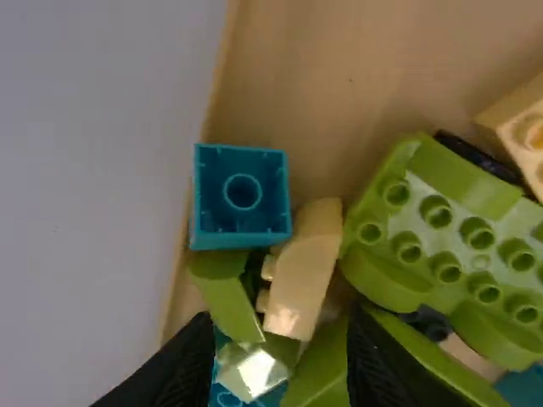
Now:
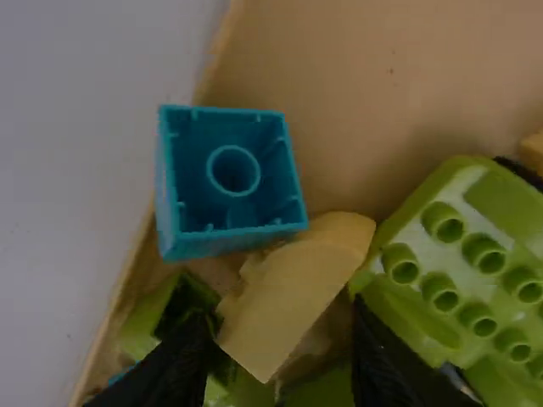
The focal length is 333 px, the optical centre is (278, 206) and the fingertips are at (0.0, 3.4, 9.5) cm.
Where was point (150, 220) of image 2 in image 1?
[187, 218]
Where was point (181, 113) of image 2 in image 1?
[209, 149]
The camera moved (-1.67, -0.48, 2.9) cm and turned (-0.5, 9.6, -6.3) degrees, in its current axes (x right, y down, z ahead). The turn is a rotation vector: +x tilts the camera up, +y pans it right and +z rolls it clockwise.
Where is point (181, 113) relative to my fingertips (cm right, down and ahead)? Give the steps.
Match in image 1: (209, 149)
Lens distortion: small
With the camera's turn undone = (209, 149) rotated by (0.5, -9.6, 6.3) degrees = (155, 132)
Shift in x = 155 - 181 = -26 px
Pixels from centre = 155 - 278 = -123 px
Depth = (focal length * move right - pixels from centre * move ahead) / shift = (333 * (-1.67) - (-123) * 2.9) / (-26) = (-556.11 - (-356.7)) / (-26) = -199.41 / (-26) = 7.7 cm
Right of the camera = (x - centre x) * depth / focal length = (181 - 278) * 7.7 / 333 = -2.2 cm
Down from the camera = (y - centre y) * depth / focal length = (113 - 206) * 7.7 / 333 = -2.2 cm
From the fingertips = (right, down, depth) - fingertips = (-2.2, -2.2, 7.7) - (0.0, 3.4, 9.5) = (-2.2, -5.6, -1.8) cm
Between the fingers? no
